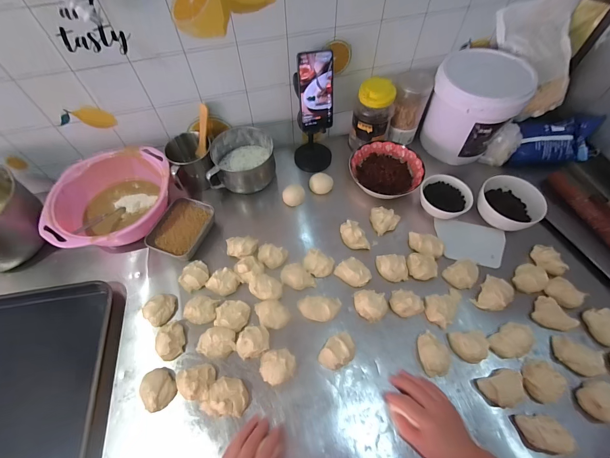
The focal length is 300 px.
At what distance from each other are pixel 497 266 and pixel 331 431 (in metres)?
0.471

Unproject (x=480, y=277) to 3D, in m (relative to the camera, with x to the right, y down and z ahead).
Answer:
(0.369, 0.102, 0.625)

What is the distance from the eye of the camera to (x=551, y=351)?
54.8 cm

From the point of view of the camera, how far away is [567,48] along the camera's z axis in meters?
0.717

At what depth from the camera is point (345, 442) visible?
47.0 centimetres

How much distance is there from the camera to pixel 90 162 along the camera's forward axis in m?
0.677

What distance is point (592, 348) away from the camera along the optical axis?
1.785 ft

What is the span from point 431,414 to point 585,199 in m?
0.640

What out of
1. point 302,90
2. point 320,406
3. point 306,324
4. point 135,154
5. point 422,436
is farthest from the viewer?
point 135,154

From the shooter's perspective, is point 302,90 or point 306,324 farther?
point 302,90

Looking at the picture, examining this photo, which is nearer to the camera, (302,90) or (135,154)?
(302,90)

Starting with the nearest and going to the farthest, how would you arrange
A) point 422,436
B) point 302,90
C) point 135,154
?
point 422,436, point 302,90, point 135,154

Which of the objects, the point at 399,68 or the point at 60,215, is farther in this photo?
the point at 399,68

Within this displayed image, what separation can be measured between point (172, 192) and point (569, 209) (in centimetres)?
98.5

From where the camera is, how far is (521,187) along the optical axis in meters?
0.695

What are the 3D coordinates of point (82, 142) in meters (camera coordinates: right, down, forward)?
(-0.501, -0.196, 0.669)

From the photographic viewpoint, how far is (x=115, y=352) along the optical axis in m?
0.554

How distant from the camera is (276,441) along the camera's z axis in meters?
0.457

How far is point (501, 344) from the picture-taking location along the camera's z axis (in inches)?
20.80

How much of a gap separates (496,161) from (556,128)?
17.3 cm

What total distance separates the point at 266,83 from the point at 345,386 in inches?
25.71

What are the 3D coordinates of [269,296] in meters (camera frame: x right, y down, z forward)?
(-0.068, 0.130, 0.573)

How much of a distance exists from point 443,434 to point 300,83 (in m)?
0.676
